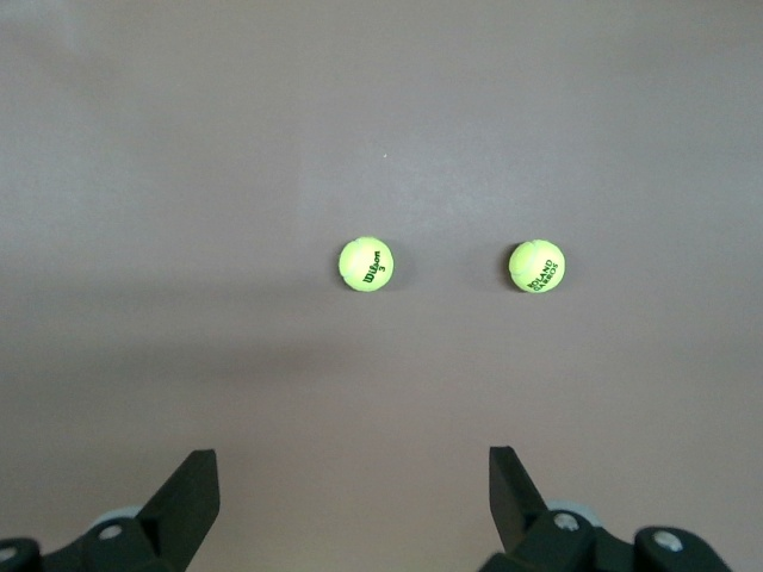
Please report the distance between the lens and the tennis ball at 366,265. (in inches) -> approximately 21.4 inches
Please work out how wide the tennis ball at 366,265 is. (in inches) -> approximately 2.5 inches
